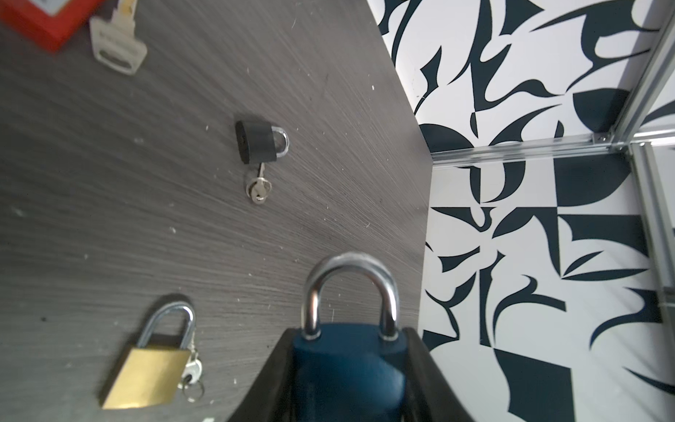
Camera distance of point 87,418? 13.4 cm, roughly.
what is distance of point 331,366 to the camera It's 7.9 cm away.
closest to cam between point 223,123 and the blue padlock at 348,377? It looks like the blue padlock at 348,377 is nearer.
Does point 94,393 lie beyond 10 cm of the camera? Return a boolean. True
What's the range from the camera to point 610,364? Its depth is about 45.2 cm.
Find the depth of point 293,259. The camera is 25.3 cm from point 293,259.
